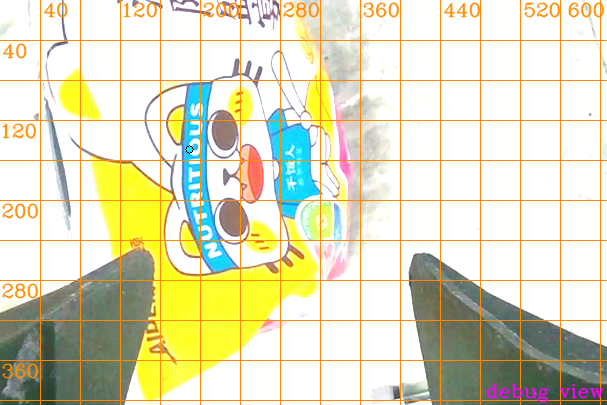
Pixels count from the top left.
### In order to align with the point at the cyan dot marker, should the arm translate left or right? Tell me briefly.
Left, judging by the image.

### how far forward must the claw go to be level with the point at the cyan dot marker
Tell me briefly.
100 millimetres or so.

